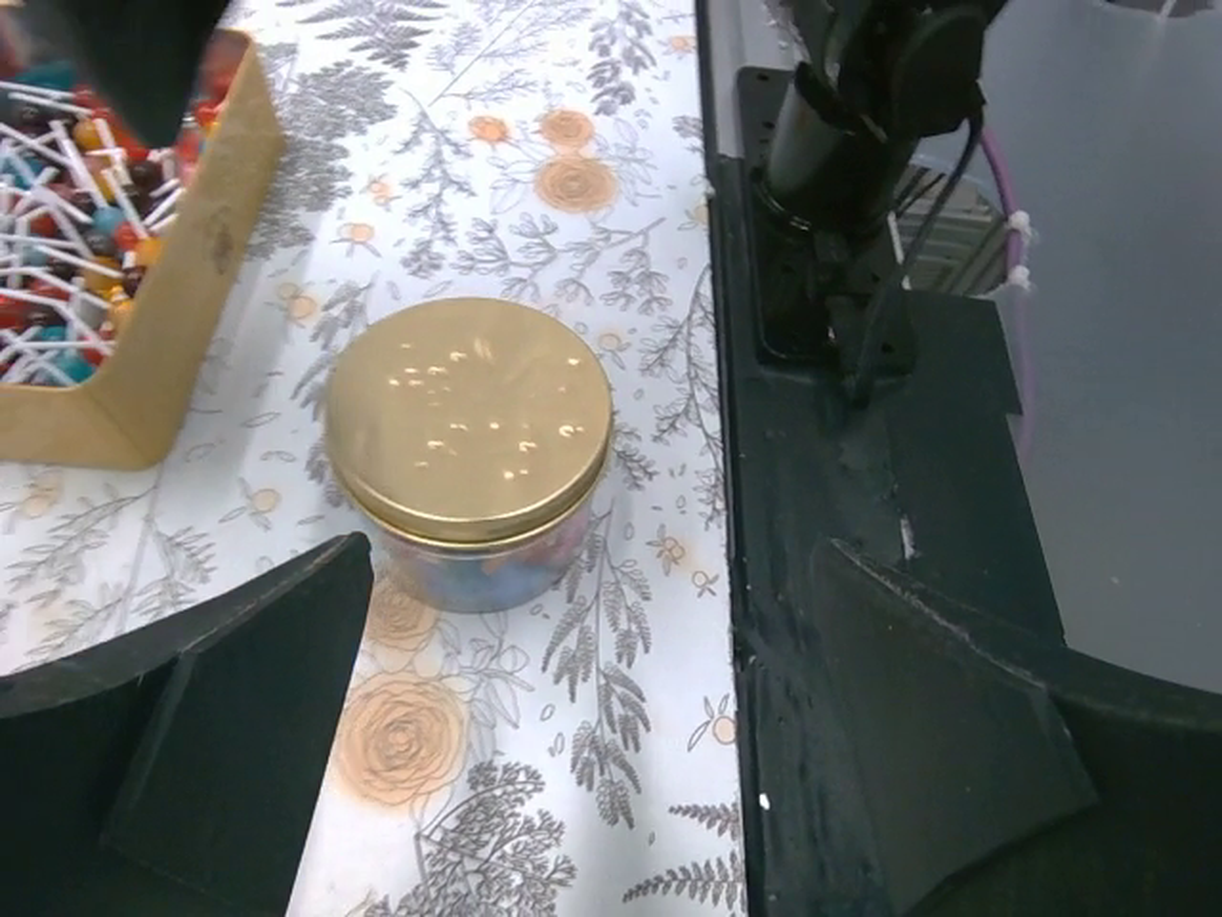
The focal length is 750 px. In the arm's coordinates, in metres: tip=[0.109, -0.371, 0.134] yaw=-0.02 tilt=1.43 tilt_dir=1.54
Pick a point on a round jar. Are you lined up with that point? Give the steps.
Round jar: at (468, 405)
Going straight down, the gripper lands at: (560, 698)
Error right in the image ≈ -0.032 m
Error up in the image ≈ 0.063 m
Image right, in the arm's axes = (cos(yaw), sin(yaw)) = (cos(-0.02), sin(-0.02)) = (1.000, -0.020)
Image up, in the arm's axes = (-sin(yaw), cos(yaw)) = (0.020, 1.000)
Move = error right * image right + error up * image up = -0.032 * (1.000, -0.020) + 0.063 * (0.020, 1.000) = (-0.031, 0.064) m
Target = tip + move = (0.109, -0.371) + (-0.031, 0.064) = (0.078, -0.307) m
Distance to move = sqrt((-0.031)^2 + 0.064^2) = 0.071 m
Lined up (within 0.02 m)? 0.071 >= 0.02, so no
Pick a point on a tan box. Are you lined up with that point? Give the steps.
Tan box: at (121, 419)
Going straight down, the gripper lands at: (560, 698)
Error right in the image ≈ -0.150 m
Error up in the image ≈ 0.077 m
Image right, in the arm's axes = (cos(yaw), sin(yaw)) = (cos(-0.02), sin(-0.02)) = (1.000, -0.020)
Image up, in the arm's axes = (-sin(yaw), cos(yaw)) = (0.020, 1.000)
Move = error right * image right + error up * image up = -0.150 * (1.000, -0.020) + 0.077 * (0.020, 1.000) = (-0.148, 0.080) m
Target = tip + move = (0.109, -0.371) + (-0.148, 0.080) = (-0.039, -0.291) m
Distance to move = sqrt((-0.148)^2 + 0.080^2) = 0.168 m
Lined up (within 0.02 m)? 0.168 >= 0.02, so no
